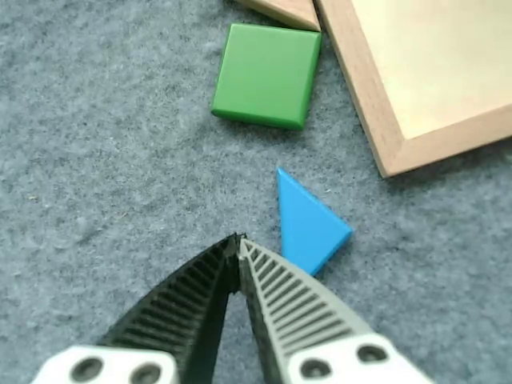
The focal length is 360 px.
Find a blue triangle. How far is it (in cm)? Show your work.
Position in the image: (308, 225)
Endpoints: (281, 240), (316, 199)
Size in the image = sqrt((316 - 281)^2 + (240 - 199)^2) = 54 px
Real size: about 1.9 cm
Distance = focal length * real size / size in the image = 360 * 1.9 / 54 = 12.7 cm
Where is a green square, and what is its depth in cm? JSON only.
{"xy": [268, 74], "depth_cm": 13.2}
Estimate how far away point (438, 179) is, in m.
0.129
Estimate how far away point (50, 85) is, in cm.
15.8
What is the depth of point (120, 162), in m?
0.150
